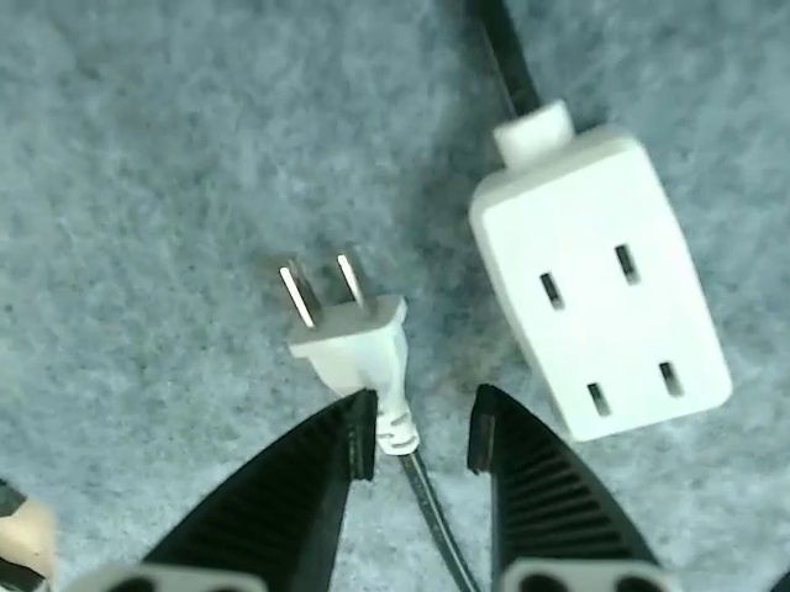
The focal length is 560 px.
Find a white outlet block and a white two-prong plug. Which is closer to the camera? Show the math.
White outlet block: at (599, 278), depth ≈ 9.0 cm
White two-prong plug: at (352, 347), depth ≈ 11.4 cm
Comparison: 9.0 < 11.4
Answer: white outlet block
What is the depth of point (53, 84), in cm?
10.4
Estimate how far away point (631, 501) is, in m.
0.127
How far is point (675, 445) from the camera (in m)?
0.117
